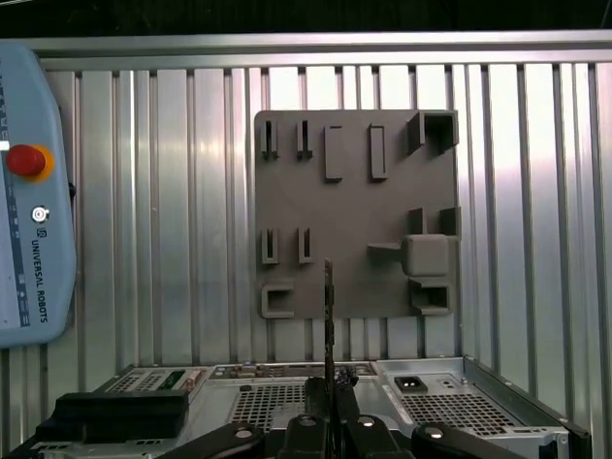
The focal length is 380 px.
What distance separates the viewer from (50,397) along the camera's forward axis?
15.40 inches

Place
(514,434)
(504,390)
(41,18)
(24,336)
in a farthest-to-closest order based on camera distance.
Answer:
(41,18)
(24,336)
(504,390)
(514,434)

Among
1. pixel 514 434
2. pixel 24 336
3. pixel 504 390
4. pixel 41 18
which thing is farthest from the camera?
pixel 41 18

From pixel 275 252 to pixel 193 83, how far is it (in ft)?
0.668

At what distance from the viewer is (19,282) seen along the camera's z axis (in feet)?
1.197

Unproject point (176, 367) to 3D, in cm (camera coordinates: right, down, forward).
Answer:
(-13.1, 13.9, 38.3)

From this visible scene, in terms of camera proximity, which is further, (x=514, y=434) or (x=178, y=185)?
(x=178, y=185)

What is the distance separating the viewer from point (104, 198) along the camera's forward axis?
40.0 cm

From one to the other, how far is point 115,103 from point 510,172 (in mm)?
428

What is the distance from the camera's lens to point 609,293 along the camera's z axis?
1.340 feet

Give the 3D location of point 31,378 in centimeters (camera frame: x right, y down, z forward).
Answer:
(-28.5, 15.4, 39.1)

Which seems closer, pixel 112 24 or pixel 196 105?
pixel 196 105

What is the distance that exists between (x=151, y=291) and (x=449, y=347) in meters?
0.319

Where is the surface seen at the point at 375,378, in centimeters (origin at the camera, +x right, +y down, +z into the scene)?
(6.3, 13.4, 34.3)

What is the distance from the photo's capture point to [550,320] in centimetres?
40.6

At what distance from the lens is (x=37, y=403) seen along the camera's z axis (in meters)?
0.390

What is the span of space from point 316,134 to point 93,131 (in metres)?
0.235

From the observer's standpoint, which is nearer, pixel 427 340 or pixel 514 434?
pixel 514 434

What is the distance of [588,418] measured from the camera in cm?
40.4

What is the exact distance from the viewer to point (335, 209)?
400 millimetres

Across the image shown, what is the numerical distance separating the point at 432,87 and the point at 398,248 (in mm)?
220

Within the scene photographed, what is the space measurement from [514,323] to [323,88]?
1.061 feet

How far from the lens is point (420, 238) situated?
263 millimetres
